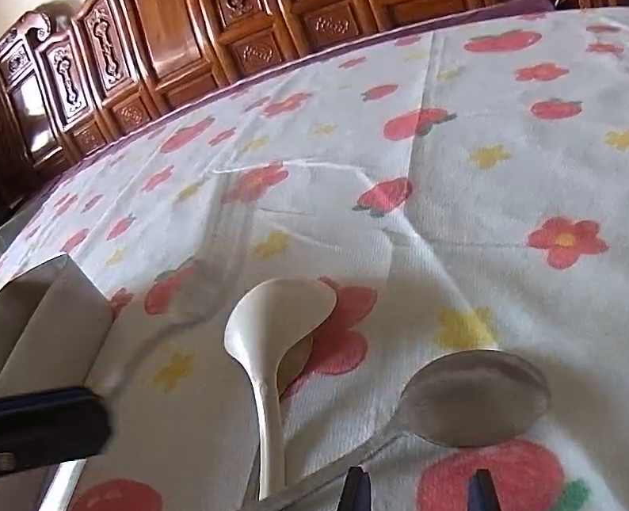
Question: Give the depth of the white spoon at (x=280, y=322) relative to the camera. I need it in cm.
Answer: 20.7

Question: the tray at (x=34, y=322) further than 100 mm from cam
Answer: Yes

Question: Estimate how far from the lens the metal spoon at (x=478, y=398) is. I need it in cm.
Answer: 15.2

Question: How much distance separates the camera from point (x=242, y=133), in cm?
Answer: 48.5

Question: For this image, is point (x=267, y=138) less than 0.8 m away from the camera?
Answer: Yes

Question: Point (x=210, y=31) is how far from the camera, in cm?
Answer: 126.4

